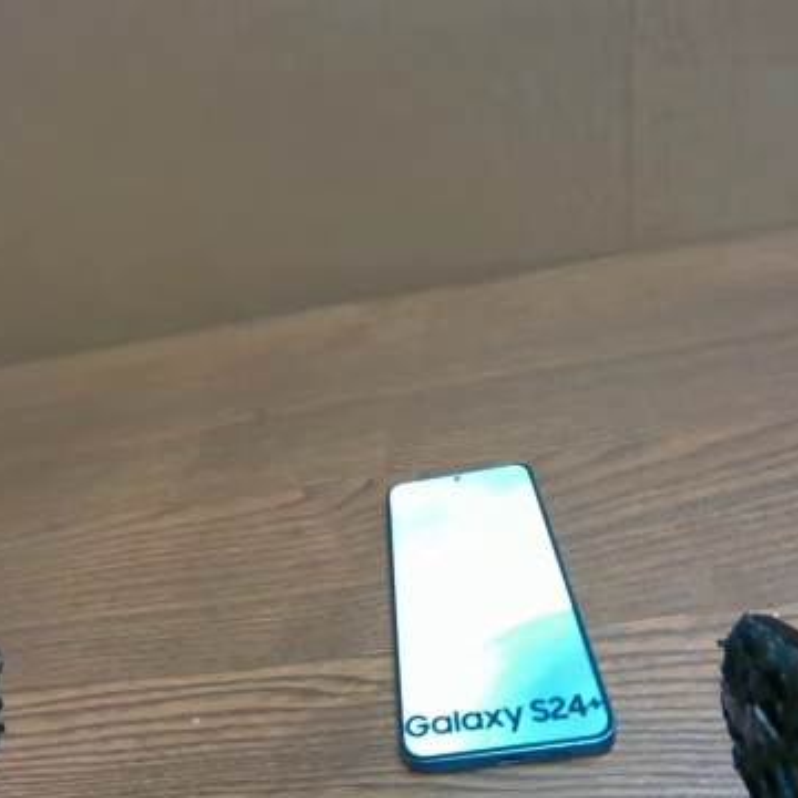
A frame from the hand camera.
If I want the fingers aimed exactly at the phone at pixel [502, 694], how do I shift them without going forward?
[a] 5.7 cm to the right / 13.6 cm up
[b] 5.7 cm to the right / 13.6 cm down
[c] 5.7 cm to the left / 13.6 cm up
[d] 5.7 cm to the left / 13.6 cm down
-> b
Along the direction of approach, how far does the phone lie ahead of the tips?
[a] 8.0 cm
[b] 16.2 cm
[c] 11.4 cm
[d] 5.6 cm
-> c
